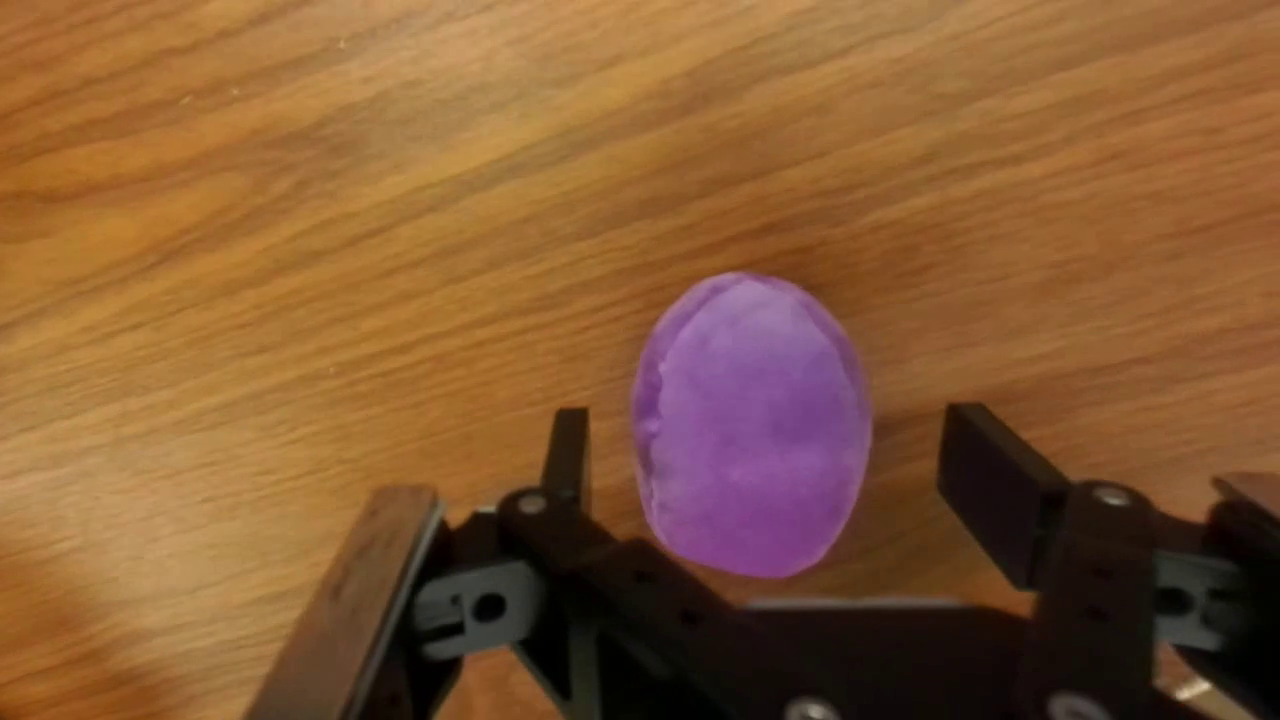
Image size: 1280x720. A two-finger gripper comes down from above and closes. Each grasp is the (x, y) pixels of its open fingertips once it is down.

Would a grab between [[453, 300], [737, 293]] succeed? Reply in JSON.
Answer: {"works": false, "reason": "finger_hits_object"}

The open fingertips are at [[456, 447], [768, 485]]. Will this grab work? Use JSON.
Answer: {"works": false, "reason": "finger_hits_object"}

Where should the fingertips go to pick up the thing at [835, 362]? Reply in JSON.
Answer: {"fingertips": [[600, 391], [901, 412]]}

